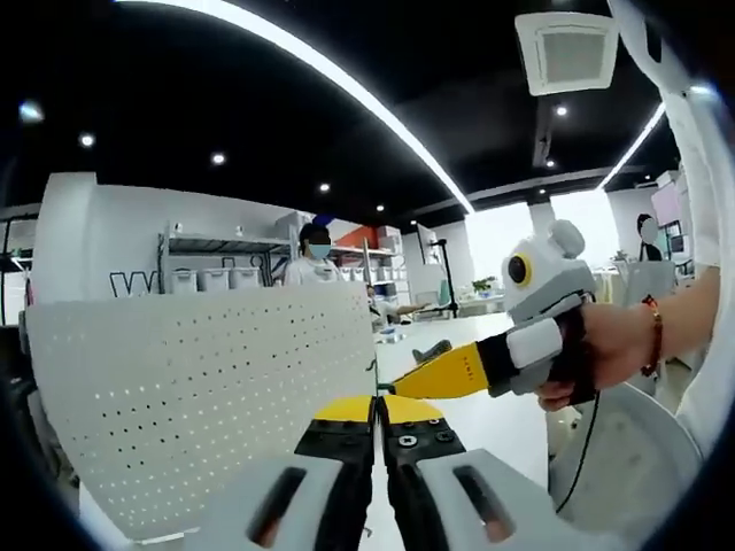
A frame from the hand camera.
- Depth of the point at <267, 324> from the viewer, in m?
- 0.372 m.
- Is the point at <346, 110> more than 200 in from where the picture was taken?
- Nope.
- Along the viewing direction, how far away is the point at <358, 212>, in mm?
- 5067 mm.
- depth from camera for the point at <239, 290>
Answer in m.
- 0.339 m.
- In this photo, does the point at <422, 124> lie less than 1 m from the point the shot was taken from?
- Nope.
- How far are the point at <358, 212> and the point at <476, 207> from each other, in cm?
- 279.4 cm.
